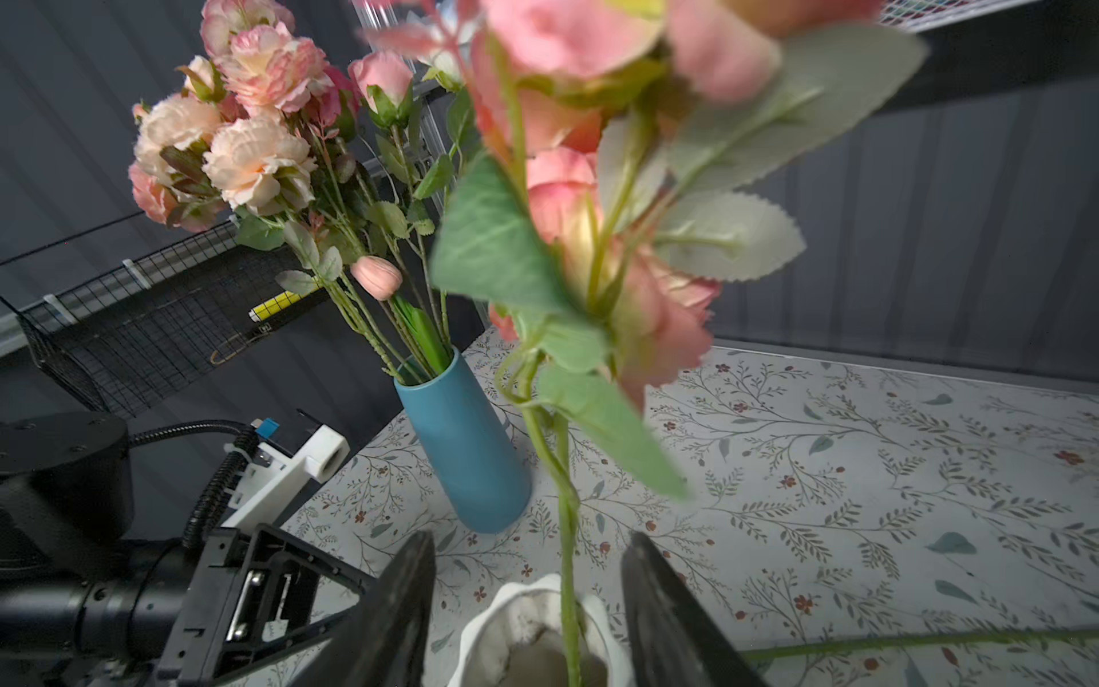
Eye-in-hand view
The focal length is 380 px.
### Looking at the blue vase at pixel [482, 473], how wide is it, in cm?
8.3 cm

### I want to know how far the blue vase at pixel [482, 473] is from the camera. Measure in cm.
41.7 cm

